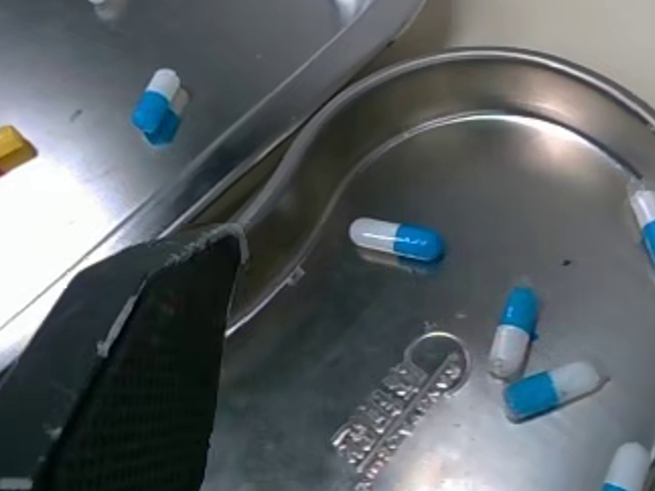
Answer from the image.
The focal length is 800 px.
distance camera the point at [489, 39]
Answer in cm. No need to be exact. 21
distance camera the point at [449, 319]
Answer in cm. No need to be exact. 18
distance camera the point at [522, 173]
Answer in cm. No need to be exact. 19
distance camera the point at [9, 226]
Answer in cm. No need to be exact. 22
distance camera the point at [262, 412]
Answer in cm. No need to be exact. 18
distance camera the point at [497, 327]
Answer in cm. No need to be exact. 18
